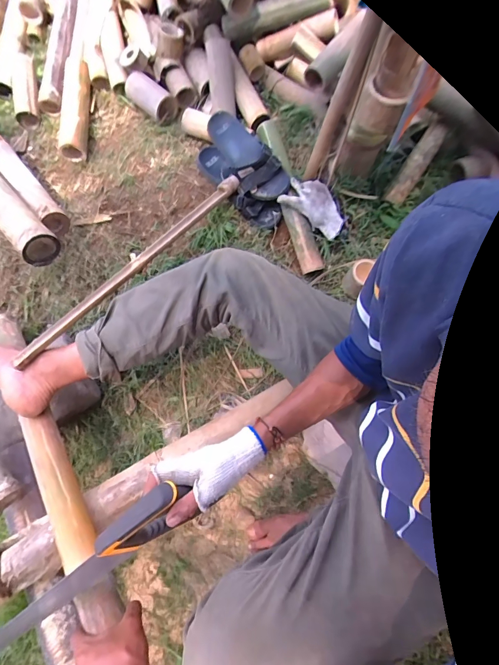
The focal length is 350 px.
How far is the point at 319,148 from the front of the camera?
85.1 centimetres

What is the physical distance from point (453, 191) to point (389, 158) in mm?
693

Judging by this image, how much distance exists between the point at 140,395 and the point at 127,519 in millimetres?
453

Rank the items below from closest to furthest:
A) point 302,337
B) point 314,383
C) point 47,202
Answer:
point 314,383, point 302,337, point 47,202

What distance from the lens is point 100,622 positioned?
491mm

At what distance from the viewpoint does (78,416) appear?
825 mm

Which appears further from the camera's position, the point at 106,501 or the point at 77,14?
the point at 77,14

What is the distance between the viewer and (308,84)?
92.0cm

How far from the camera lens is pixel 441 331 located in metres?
0.263

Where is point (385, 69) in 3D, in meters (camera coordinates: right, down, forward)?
(0.236, -0.458, 0.611)

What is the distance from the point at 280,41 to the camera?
99.6cm

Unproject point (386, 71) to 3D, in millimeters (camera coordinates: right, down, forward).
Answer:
(239, -455, 611)

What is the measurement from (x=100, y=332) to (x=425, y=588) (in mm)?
608

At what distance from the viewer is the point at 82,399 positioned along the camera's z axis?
0.788 metres

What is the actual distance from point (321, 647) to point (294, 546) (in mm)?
92

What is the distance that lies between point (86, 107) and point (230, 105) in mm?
422

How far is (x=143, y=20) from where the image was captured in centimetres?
107.5

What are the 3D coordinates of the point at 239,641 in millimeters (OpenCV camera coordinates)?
(-9, 271, 308)

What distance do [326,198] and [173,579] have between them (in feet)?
3.043

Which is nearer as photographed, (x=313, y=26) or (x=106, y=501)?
(x=106, y=501)

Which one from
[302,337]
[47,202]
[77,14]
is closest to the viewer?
[302,337]

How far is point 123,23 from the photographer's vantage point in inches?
44.06

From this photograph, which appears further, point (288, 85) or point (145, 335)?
point (288, 85)
